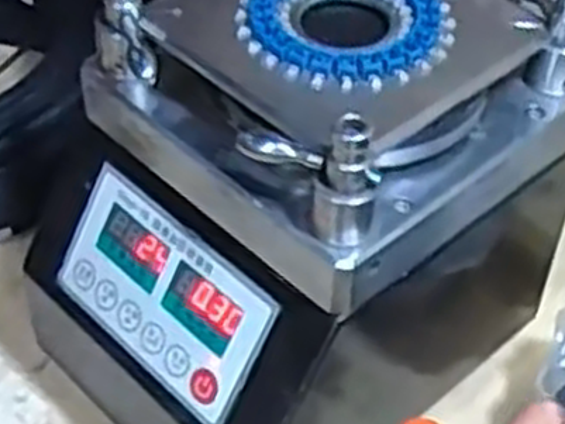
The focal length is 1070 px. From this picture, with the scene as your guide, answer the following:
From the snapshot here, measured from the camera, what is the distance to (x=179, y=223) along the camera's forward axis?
604 mm

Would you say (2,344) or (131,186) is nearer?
(131,186)

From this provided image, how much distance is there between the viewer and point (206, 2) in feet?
2.008

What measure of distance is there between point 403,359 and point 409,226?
0.276m

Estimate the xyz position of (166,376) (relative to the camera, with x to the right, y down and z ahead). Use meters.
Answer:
(-0.066, 0.094, 0.612)

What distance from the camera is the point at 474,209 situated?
597 mm

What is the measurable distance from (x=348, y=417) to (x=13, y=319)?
25.4cm

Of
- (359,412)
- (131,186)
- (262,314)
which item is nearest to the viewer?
(262,314)

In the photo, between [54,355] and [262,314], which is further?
[54,355]

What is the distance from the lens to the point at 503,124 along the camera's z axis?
59.3 cm

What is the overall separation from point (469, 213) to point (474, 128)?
4.8 centimetres

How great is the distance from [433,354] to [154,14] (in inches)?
13.61

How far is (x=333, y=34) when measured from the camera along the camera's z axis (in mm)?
601

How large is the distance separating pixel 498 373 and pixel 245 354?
257mm

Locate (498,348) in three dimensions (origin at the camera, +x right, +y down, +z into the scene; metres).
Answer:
(0.159, 0.101, 0.792)

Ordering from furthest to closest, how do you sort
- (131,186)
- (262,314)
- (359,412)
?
(359,412)
(131,186)
(262,314)

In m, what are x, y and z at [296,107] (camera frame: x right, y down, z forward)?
(0.007, -0.053, 0.549)

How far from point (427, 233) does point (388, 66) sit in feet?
0.295

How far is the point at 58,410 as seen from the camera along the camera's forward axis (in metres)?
0.733

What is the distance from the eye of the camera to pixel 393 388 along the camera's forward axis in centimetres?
76.6

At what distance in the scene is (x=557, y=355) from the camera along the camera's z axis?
0.671 meters

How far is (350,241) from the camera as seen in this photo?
53.0cm

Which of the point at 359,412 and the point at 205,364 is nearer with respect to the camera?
the point at 205,364
